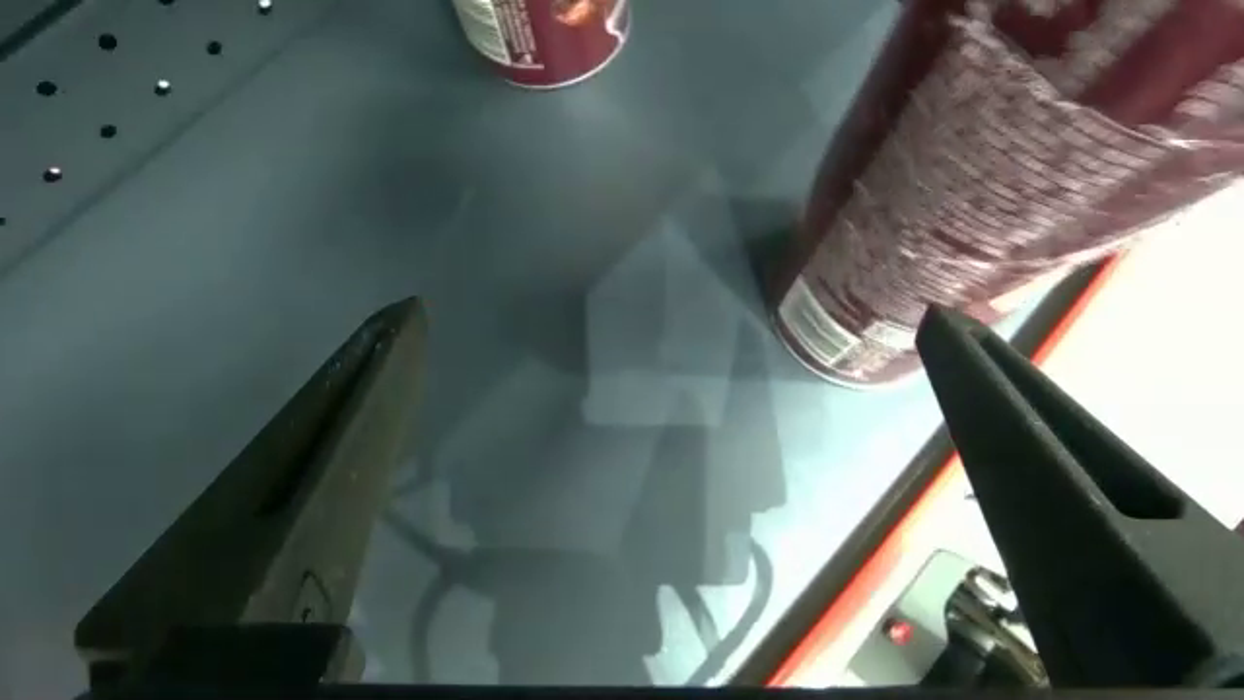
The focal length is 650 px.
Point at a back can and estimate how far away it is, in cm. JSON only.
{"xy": [545, 30], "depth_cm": 22.4}
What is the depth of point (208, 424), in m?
0.218
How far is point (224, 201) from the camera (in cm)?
24.1
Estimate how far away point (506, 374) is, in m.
0.220
